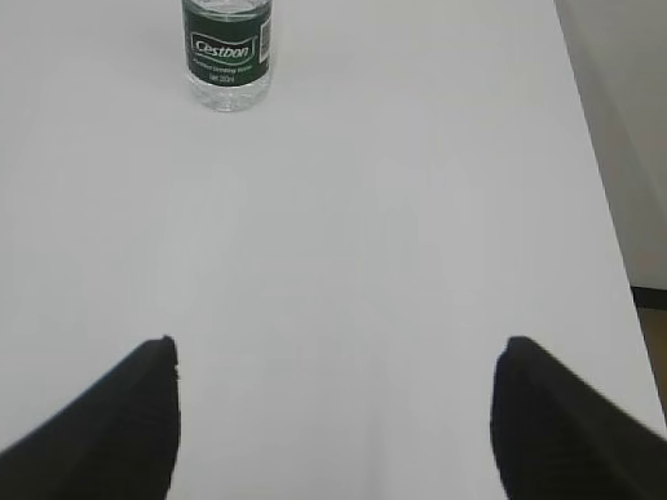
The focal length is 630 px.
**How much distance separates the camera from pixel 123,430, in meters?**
0.091

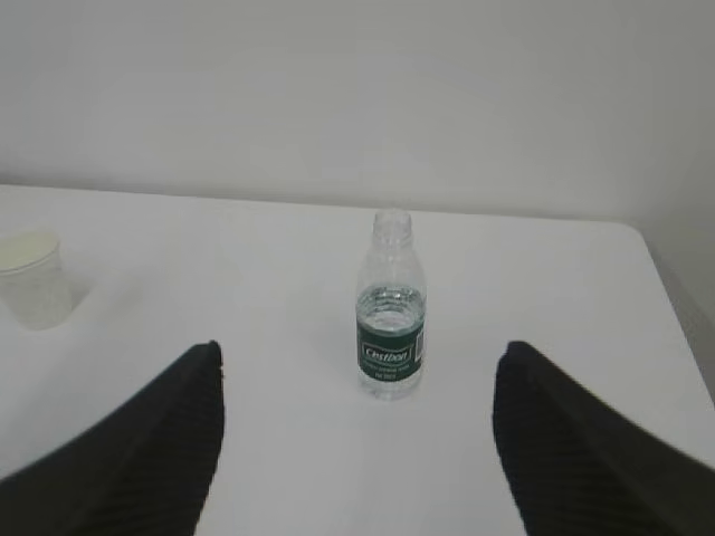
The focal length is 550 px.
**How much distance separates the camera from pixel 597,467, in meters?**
0.078

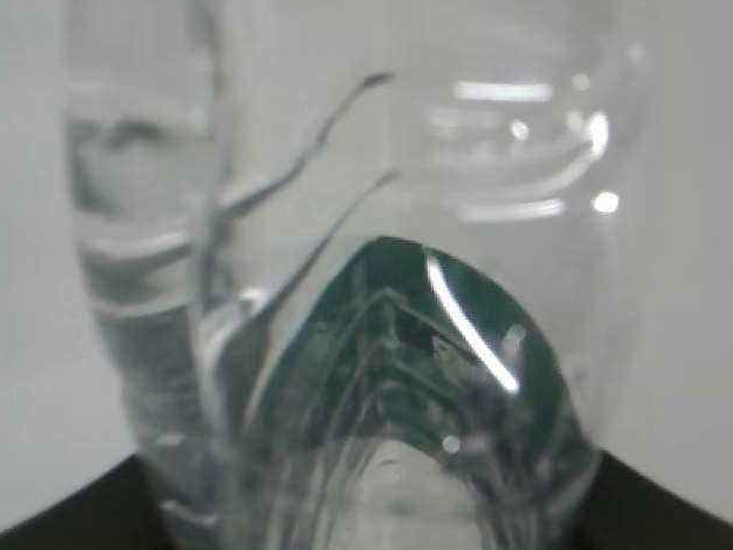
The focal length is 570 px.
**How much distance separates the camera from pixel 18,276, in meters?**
0.295

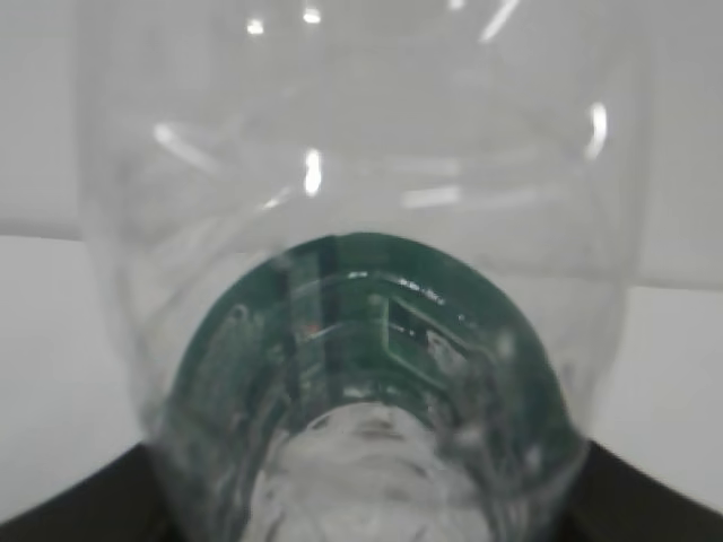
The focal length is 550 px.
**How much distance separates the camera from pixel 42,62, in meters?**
0.510

